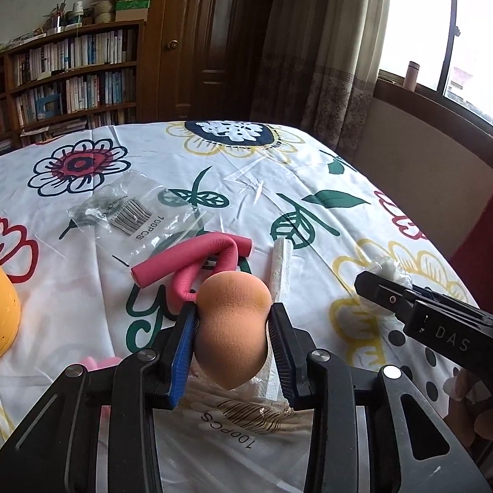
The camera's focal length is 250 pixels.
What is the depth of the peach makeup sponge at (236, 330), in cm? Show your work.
Actual size ≈ 2.8 cm
Opposite edges: (198, 327), (265, 333)
Apparent size = √((265 − 198)² + (333 − 327)²) = 67 px
Distance = focal length × actual size ÷ apparent size = 250 × 2.8 ÷ 67 = 10.4 cm
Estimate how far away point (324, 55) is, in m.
0.986
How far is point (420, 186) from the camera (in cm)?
86.0
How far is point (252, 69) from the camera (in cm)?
141.6
